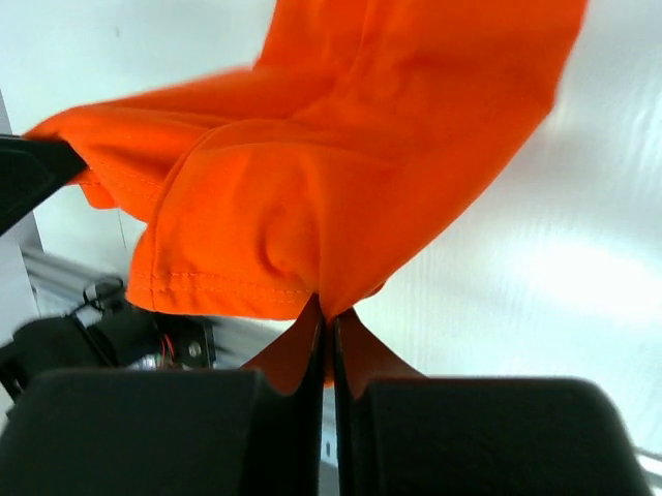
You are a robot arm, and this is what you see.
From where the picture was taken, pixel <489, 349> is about 11.3 inches away.
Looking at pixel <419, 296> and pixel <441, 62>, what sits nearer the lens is pixel <441, 62>.
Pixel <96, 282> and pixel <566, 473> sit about 21.6 inches from each other.
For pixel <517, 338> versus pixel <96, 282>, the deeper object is pixel <96, 282>.
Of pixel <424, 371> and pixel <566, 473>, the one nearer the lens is pixel <566, 473>.
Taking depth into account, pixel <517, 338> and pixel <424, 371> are 3.0 inches apart.
